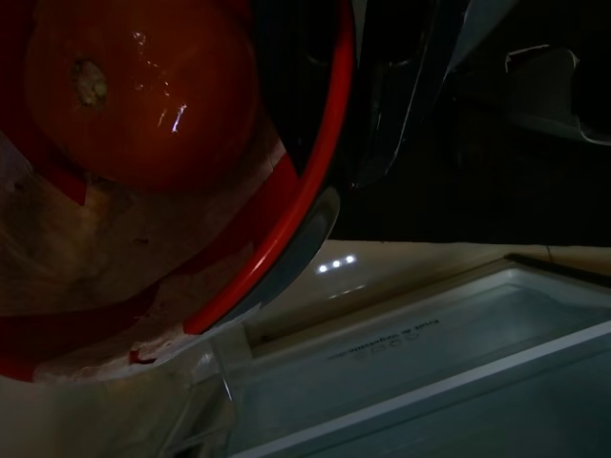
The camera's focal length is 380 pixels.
Locate the red-rimmed bowl and estimate the distance from the camera (centimetres).
Answer: [315, 191], 6.0 centimeters
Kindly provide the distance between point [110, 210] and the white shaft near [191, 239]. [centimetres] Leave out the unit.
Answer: Not visible
